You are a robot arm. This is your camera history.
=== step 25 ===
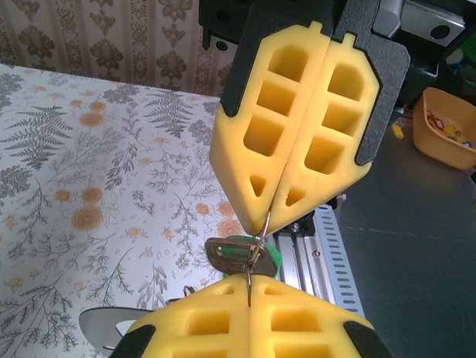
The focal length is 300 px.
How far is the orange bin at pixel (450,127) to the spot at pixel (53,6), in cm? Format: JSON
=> {"result_cm": 98.0}
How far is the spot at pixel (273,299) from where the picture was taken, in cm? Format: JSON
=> {"result_cm": 7.4}
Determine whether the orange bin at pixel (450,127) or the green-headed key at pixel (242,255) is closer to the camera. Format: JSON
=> {"result": "green-headed key"}
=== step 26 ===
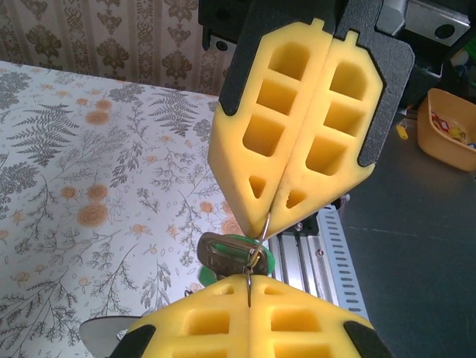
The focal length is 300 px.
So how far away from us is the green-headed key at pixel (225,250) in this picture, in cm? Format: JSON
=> {"result_cm": 9.4}
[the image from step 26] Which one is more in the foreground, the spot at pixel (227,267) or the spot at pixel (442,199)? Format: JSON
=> {"result": "spot at pixel (227,267)"}
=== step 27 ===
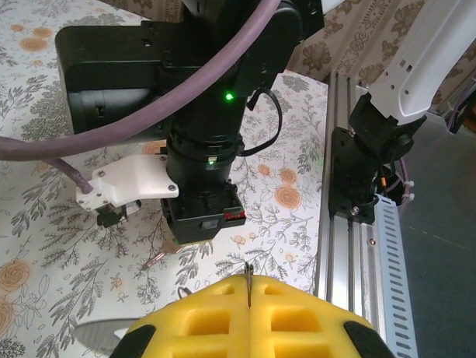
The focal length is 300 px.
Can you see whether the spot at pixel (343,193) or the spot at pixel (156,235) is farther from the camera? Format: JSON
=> {"result": "spot at pixel (343,193)"}
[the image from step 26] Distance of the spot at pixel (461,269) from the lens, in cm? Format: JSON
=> {"result_cm": 49.3}
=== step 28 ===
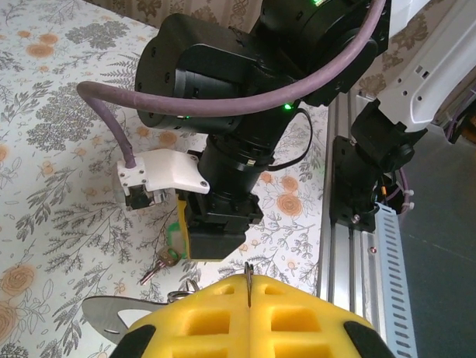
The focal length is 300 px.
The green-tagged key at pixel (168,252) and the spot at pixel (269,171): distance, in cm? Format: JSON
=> {"result_cm": 20.6}
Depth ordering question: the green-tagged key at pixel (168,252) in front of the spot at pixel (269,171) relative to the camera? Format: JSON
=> {"result": true}
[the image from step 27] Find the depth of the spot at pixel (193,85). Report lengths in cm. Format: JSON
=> {"result_cm": 14.2}
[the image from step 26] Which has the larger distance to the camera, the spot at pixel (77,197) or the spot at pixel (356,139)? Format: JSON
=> {"result": "spot at pixel (77,197)"}
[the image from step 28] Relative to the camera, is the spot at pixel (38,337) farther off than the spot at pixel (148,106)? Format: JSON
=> {"result": true}
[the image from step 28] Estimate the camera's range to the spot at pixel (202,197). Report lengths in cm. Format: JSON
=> {"result_cm": 25.5}
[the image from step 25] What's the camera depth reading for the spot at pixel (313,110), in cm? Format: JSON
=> {"result_cm": 9.0}
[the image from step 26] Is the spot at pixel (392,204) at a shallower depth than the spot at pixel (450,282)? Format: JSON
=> {"result": false}
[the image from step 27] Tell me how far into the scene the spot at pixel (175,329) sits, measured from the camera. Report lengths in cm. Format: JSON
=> {"result_cm": 6.4}
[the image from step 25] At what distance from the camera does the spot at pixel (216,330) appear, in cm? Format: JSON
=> {"result_cm": 7.3}
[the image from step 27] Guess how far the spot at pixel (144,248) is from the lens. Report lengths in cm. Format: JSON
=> {"result_cm": 34.8}
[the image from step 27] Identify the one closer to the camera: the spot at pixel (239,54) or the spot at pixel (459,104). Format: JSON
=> {"result": "spot at pixel (239,54)"}
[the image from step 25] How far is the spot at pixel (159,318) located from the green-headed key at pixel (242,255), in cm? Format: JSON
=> {"result_cm": 3.3}
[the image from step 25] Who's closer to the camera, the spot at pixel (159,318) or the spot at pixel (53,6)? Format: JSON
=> {"result": "spot at pixel (159,318)"}
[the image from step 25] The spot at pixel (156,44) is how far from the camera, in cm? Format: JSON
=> {"result_cm": 65.6}
